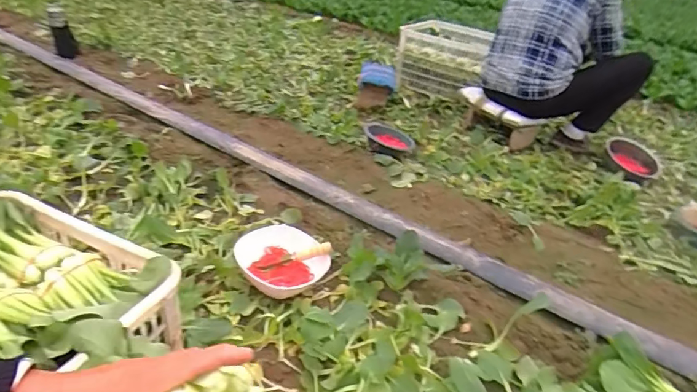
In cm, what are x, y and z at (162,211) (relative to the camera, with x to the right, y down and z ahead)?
(-49.1, 4.0, 121.7)

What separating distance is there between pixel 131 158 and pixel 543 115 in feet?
4.970

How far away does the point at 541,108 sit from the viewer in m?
1.804

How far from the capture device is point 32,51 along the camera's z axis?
2091 mm

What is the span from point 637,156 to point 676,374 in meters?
0.971

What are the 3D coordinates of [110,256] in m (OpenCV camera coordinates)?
(-0.367, 0.093, 0.711)

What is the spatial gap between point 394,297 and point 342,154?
2.319 feet

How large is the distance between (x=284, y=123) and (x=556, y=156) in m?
1.076

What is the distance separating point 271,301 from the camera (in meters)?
1.022

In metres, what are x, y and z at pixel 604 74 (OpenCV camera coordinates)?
(0.943, -0.449, 1.697)

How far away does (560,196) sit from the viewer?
5.148 feet

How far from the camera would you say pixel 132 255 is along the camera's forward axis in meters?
0.693

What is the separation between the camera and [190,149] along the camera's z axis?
1.589 meters

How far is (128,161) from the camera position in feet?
4.600

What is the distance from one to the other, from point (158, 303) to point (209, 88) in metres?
1.674

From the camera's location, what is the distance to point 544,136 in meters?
1.902

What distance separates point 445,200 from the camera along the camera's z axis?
1.473 meters

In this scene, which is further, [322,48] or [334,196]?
[322,48]

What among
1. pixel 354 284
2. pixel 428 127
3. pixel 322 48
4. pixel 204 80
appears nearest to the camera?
pixel 354 284

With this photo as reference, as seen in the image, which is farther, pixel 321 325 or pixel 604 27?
pixel 604 27

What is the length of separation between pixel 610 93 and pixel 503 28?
473mm

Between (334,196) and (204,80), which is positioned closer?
(334,196)

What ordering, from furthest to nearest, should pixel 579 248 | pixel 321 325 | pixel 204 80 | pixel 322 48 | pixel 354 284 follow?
pixel 322 48 → pixel 204 80 → pixel 579 248 → pixel 354 284 → pixel 321 325
